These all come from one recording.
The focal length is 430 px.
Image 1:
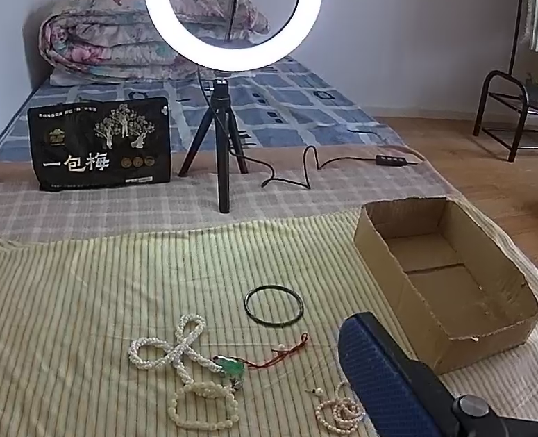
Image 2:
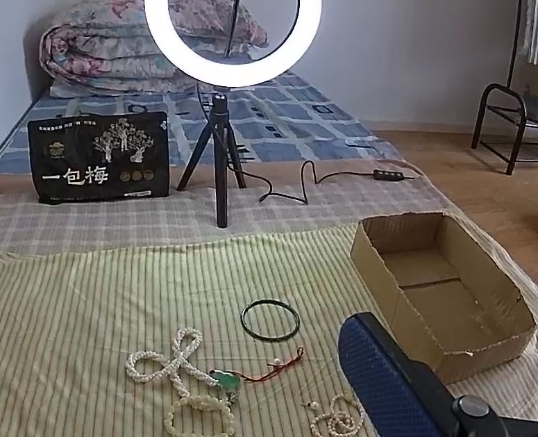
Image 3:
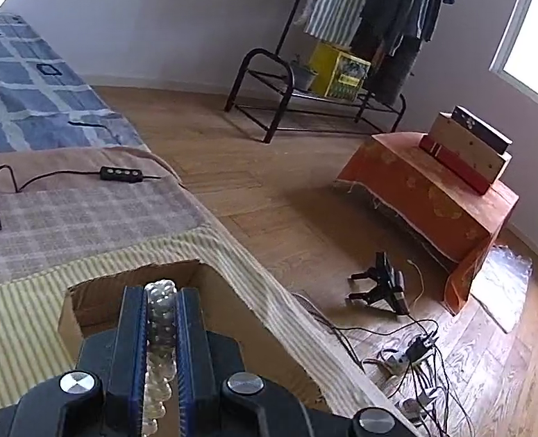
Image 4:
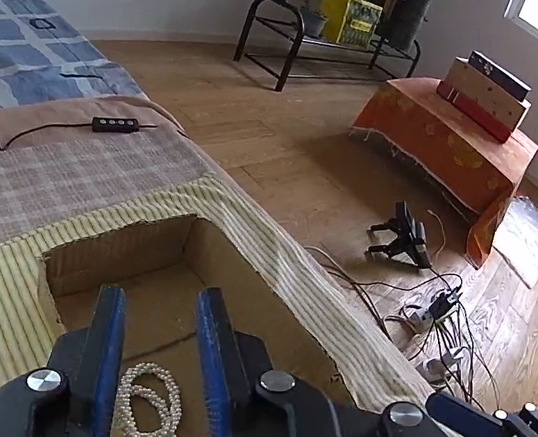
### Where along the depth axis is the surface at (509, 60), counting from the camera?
264.2 cm

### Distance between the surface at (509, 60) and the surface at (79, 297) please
325.6 cm

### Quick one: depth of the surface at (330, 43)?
204.2 cm

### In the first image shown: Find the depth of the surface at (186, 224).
61.7 cm

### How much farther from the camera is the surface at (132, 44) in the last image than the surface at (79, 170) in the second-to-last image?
111.4 cm

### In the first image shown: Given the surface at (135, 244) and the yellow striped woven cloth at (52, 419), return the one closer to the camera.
The yellow striped woven cloth at (52, 419)

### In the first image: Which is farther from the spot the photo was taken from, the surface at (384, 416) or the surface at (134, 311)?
The surface at (134, 311)

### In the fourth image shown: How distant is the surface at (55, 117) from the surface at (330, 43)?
178.8 cm

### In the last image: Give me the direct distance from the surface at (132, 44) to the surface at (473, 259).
165.4 cm

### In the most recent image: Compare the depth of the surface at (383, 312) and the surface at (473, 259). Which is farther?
The surface at (473, 259)

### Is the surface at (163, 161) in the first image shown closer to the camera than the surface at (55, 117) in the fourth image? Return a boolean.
False

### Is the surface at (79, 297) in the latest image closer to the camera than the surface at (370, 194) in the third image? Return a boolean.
True

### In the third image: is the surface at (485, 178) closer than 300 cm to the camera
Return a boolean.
True

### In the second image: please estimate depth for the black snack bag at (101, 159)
65.6 cm

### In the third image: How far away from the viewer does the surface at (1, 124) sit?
63.6 cm

